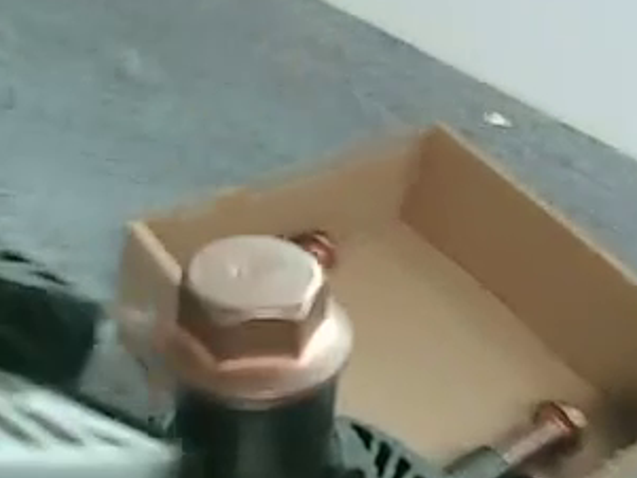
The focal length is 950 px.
Is the spot at pixel (293, 371) nearer the camera than the spot at pixel (360, 383) is?
(A) No
(B) Yes
=> B
The spot at pixel (255, 5) and the spot at pixel (602, 350): which is further from the camera?
(A) the spot at pixel (602, 350)
(B) the spot at pixel (255, 5)
=> B
Find the distance between the spot at pixel (566, 3) and the camera.
(A) 48.3 cm
(B) 24.9 cm
=> A
What is the distance between the camera and the spot at pixel (144, 208)?
(A) 39.8 cm
(B) 20.3 cm
(C) 5.3 cm
(D) 10.4 cm
=> A
Judging from the image, how far is the spot at pixel (255, 5) from the spot at pixel (566, 3)?
(A) 17.7 cm
(B) 1.7 cm
(C) 8.2 cm
(D) 3.8 cm
=> A
distance camera the spot at pixel (460, 221)
(A) 39.1 cm
(B) 23.6 cm
=> A
Measure the straight-line distance from the spot at pixel (602, 350) to the spot at pixel (360, 383).
(A) 9.1 cm
(B) 88.6 cm
(C) 19.4 cm
(D) 41.4 cm
=> A
